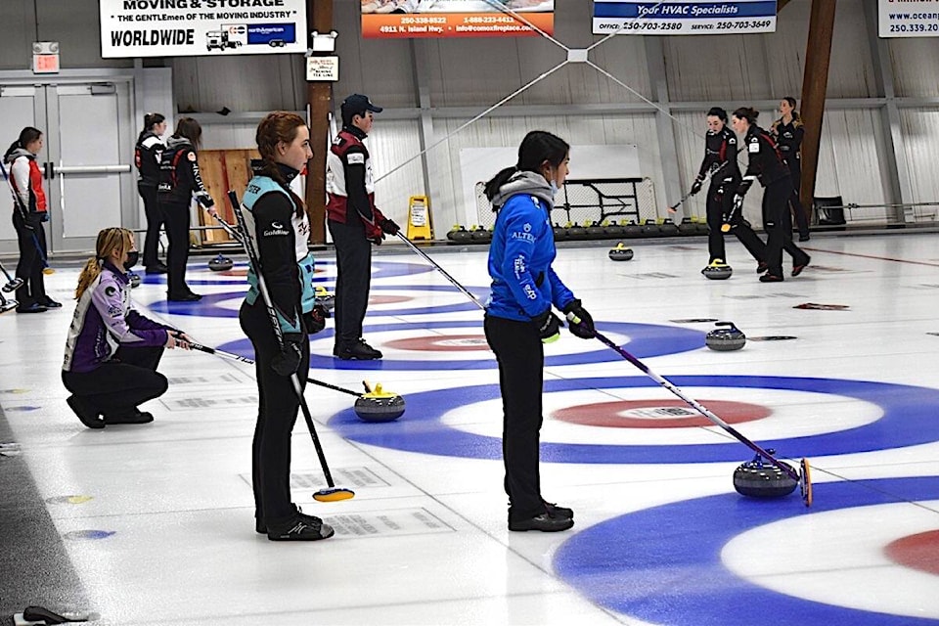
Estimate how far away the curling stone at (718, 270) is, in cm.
1665.6
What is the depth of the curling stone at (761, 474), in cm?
594.1
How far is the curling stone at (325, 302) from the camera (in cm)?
1293.8
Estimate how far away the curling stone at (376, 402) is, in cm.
796.5
